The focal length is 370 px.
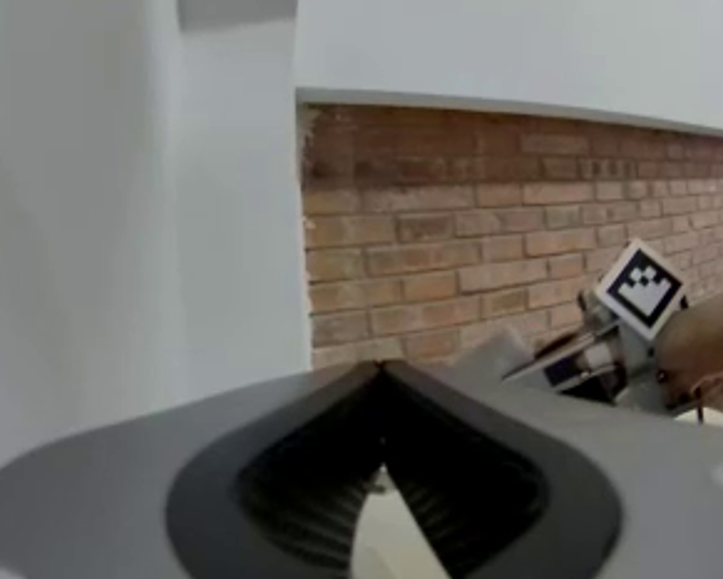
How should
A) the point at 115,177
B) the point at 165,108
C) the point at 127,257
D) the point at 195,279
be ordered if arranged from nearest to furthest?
the point at 115,177
the point at 127,257
the point at 165,108
the point at 195,279

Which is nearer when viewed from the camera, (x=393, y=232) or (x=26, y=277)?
(x=26, y=277)

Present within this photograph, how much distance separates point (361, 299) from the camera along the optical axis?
2.283 feet

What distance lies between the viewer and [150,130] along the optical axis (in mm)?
308

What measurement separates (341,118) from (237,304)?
38.5 cm

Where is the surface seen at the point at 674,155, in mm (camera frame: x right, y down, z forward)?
(966, -356, 892)

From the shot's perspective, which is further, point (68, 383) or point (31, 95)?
point (68, 383)

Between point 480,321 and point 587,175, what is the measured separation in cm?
45.1

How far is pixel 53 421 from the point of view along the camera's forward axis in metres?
0.155

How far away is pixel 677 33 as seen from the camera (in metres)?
0.650

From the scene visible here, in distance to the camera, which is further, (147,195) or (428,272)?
(428,272)

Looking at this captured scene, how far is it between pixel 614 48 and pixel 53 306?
0.967 metres

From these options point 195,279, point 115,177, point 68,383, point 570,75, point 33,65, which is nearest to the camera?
point 33,65

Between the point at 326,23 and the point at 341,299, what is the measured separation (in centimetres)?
46.3

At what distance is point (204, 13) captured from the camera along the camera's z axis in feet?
1.122

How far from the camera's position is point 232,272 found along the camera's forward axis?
44.0cm

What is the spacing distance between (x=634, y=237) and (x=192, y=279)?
1045 mm

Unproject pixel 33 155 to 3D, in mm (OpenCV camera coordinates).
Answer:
(-152, -52, 132)

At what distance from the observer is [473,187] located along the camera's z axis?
2.351 ft

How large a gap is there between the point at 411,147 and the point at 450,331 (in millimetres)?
374

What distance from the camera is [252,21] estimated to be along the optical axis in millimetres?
363

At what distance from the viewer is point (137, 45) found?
9.43 inches

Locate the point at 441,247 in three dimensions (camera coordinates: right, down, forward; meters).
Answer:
(0.155, -0.079, 0.720)
